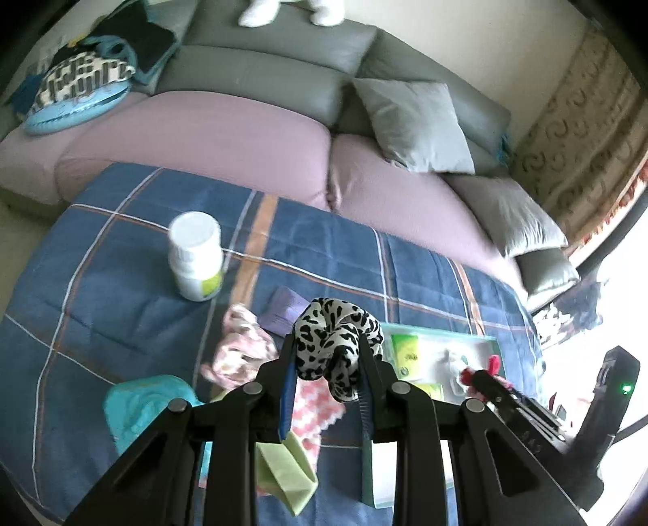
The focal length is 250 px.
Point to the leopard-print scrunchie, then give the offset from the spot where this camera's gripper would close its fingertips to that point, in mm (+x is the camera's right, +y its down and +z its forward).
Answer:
(335, 347), offset (6, -5, -25)

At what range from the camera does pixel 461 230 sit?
2.004ft

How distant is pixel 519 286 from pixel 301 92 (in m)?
1.020

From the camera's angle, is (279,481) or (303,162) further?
(303,162)

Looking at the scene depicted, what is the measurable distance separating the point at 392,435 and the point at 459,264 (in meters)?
0.550

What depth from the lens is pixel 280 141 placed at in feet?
1.814

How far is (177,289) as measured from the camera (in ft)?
0.852

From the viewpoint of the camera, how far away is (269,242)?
345 mm

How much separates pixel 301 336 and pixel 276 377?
3.2 cm

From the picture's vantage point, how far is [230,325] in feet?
0.766

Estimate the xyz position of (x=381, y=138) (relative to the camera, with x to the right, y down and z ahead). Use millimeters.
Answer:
(193, -455, 704)

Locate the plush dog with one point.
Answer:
(327,14)

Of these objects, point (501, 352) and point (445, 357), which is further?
point (501, 352)

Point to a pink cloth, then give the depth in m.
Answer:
[239,347], 0.213 m

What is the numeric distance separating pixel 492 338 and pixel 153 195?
635 millimetres

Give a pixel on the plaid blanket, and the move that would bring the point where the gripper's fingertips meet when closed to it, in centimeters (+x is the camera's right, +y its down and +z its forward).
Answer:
[121,283], offset (-24.1, -2.9, 9.7)

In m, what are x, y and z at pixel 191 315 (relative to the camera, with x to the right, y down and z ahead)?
(-0.148, 0.042, 0.252)

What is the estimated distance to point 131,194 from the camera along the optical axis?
295 millimetres

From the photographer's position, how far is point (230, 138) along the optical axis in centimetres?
48.6

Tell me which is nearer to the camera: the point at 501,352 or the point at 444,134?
the point at 501,352

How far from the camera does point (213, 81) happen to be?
0.621 m
